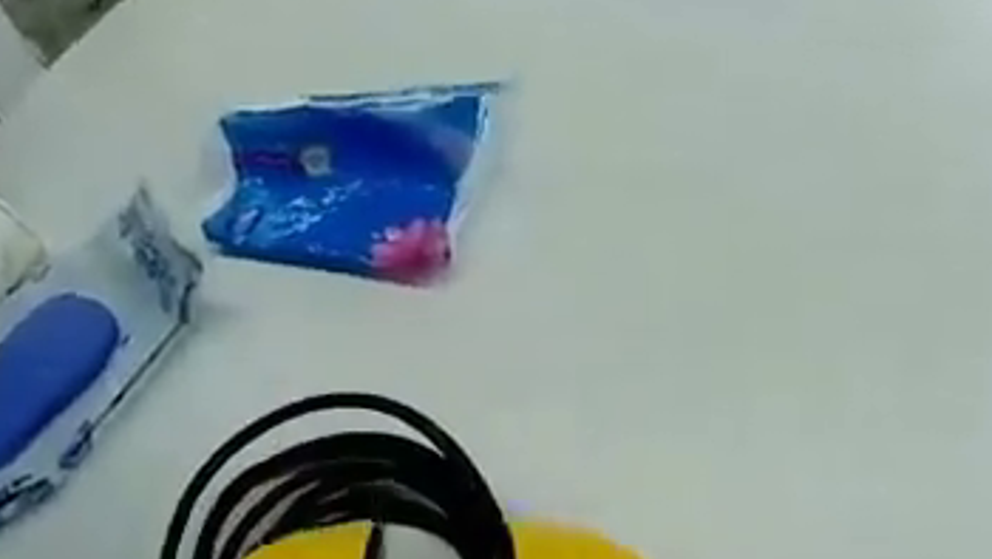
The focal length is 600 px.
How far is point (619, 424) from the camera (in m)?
0.17
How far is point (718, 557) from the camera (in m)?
0.14
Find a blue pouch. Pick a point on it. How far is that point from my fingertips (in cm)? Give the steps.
Where the fingertips would meet: pixel (469, 501), depth ≈ 12.8 cm
Blue pouch: pixel (352, 180), depth ≈ 25.3 cm
Ahead = object depth − fingertip depth = 25.3 − 12.8 = 12.5 cm
Right of the fingertips ≈ -4.0 cm
Down from the fingertips ≈ -8.8 cm
Distance = √(ahead² + right² + down²) = √(12.5² + (-4.0)² + (-8.8)²) = 15.8 cm
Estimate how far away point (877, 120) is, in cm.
20.8
